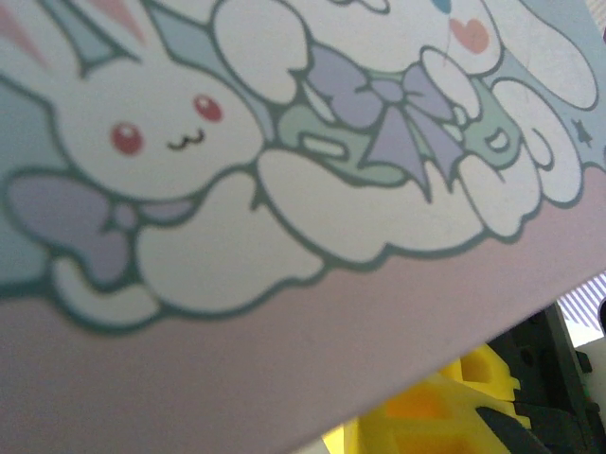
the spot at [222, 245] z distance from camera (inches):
1.7
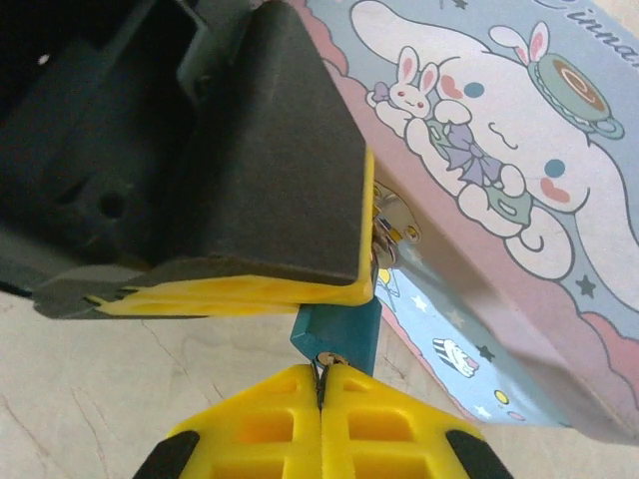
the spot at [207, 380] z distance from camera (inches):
5.8
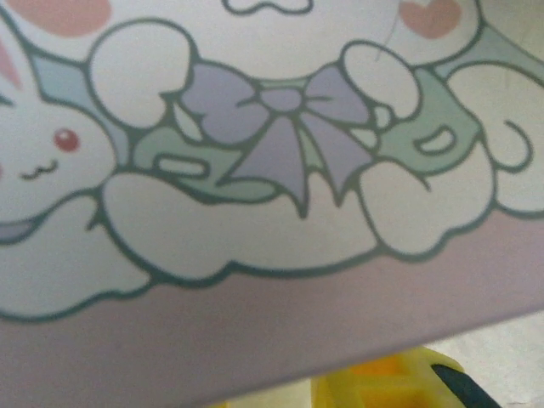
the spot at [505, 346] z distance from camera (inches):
4.9
